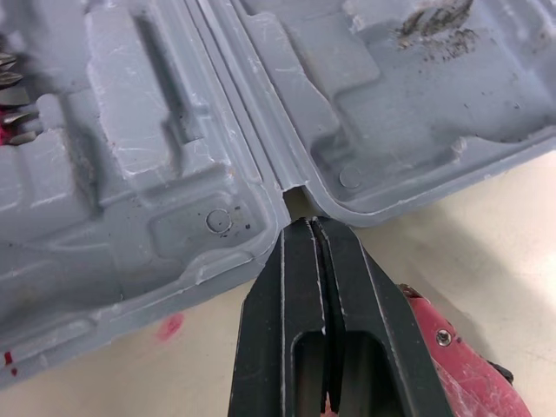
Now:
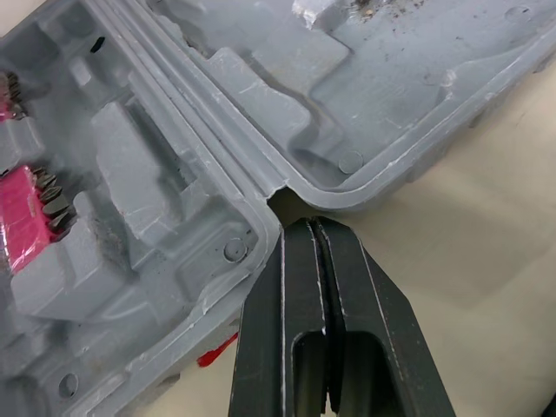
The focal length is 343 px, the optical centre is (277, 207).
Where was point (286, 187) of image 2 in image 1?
moved
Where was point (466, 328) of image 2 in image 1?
out of view
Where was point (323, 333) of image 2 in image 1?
on the gripper
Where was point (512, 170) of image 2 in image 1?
[200, 376]
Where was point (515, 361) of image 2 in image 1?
out of view
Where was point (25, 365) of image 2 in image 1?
out of view
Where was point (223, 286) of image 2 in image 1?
moved
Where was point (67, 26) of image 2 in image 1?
out of view
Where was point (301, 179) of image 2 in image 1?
moved
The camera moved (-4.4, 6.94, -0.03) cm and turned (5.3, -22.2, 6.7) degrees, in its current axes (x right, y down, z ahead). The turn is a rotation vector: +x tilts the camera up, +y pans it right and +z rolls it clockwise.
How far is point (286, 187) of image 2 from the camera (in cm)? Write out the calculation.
Same point in image 1: it moved, so can't triangulate
Estimated depth ≈ 9.8 cm
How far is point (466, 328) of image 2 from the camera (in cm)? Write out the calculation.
Same point in image 1: out of view, so can't triangulate
Estimated depth ≈ 8.5 cm
